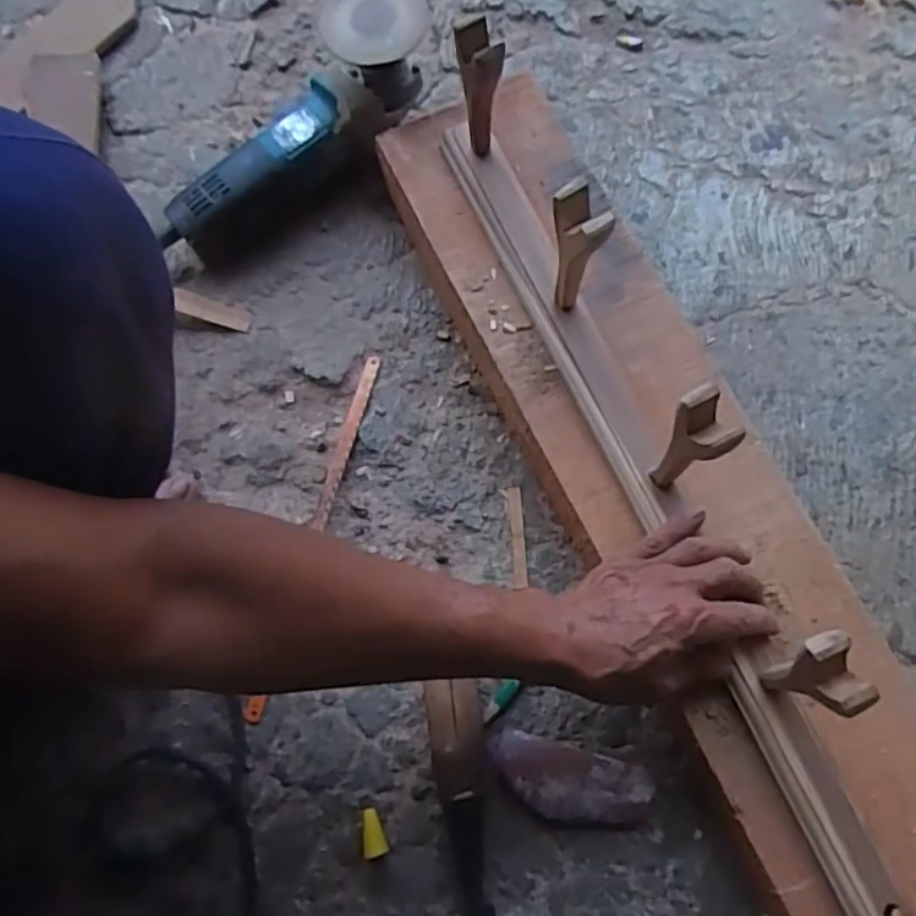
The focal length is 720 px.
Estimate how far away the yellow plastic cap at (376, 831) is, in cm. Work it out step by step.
Opposite edges: (373, 807), (376, 860)
Physical size: about 3.8 cm
Size in pixels = sqrt((376 - 373)^2 + (860 - 807)^2) = 53 px
Distance from the camera = focal length * physical size / size in pixels = 720 * 3.8 / 53 = 51.6 cm
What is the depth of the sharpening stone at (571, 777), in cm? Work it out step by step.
Opposite edges: (491, 762), (652, 805)
Physical size: about 12.1 cm
Size in pixels = sqrt((652 - 491)^2 + (805 - 762)^2) = 167 px
Distance from the camera = focal length * physical size / size in pixels = 720 * 12.1 / 167 = 52.2 cm
